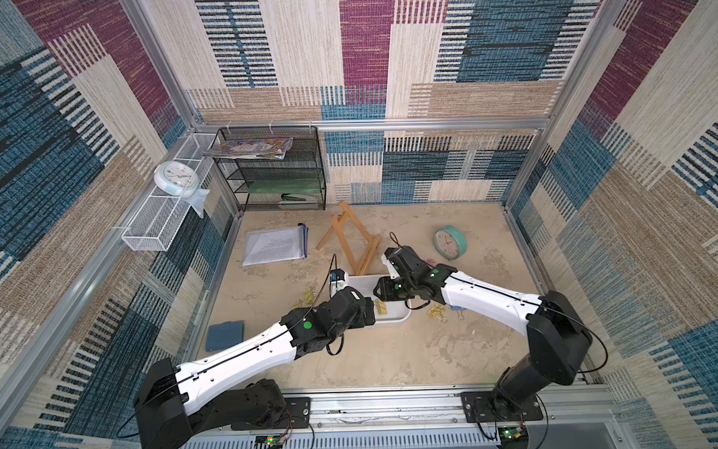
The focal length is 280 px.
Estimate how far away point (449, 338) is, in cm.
87.1
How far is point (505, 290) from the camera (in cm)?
52.6
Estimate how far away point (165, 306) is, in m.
0.816
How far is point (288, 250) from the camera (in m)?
1.077
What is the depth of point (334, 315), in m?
0.567
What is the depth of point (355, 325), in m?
0.685
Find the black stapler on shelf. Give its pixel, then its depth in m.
(287, 198), 1.131 m
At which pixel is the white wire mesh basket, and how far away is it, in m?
(180, 179), 0.768 m
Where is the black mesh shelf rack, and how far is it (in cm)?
(257, 183), 111.6 cm
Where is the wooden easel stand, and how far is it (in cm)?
(337, 221), 87.4 cm
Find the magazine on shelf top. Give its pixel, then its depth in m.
(271, 148), 0.885 m
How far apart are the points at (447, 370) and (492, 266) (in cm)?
41.8
